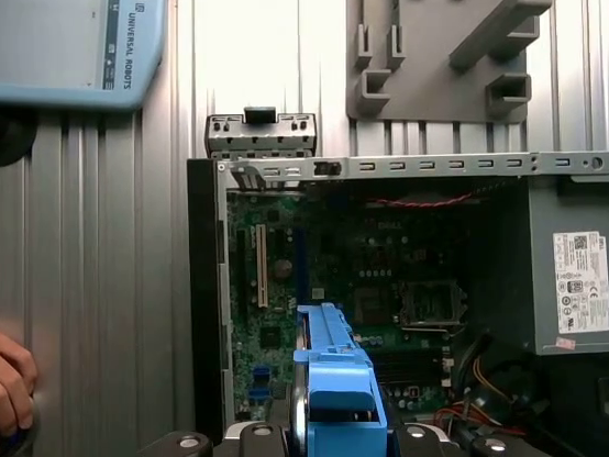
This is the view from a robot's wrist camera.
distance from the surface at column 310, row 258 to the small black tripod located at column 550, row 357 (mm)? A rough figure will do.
No small black tripod in view
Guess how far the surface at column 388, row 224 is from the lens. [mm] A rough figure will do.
470
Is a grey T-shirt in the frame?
Nope
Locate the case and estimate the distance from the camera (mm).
column 205, row 294, 302 mm
